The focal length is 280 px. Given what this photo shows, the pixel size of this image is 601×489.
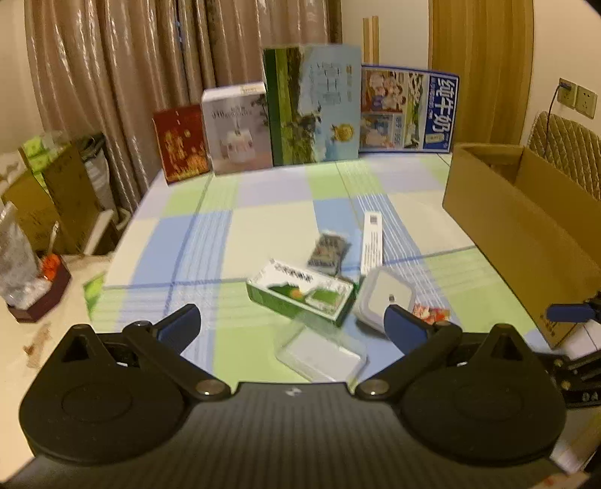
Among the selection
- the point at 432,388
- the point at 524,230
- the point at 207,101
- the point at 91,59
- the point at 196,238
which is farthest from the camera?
the point at 91,59

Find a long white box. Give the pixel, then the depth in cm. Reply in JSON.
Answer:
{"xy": [372, 243], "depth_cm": 36.0}

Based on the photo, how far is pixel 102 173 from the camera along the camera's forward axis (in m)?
1.200

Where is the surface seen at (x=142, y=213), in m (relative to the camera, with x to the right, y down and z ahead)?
(-0.309, -0.054, 0.517)

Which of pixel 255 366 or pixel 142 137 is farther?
pixel 142 137

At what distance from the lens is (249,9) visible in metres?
1.035

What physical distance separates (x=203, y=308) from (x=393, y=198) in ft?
1.272

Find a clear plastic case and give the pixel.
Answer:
(323, 354)

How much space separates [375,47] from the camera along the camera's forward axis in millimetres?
864

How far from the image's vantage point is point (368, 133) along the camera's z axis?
64.0 centimetres

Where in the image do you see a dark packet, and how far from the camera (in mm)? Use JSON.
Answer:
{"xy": [329, 250], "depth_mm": 377}

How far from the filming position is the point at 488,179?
0.336m

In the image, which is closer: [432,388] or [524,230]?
[432,388]

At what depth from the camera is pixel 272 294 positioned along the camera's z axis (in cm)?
31.6

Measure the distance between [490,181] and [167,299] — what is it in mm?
489

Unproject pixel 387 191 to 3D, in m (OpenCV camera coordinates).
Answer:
(0.187, -0.094, 0.530)

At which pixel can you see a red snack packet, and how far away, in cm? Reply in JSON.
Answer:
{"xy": [432, 312], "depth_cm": 28.4}

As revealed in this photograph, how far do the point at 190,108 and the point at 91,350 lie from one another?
568 mm

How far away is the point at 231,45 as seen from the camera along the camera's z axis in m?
1.155

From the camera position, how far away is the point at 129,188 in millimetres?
1456

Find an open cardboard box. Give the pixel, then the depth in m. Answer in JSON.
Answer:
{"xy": [526, 226], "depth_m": 0.272}

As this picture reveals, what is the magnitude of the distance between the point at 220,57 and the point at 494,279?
1.458m
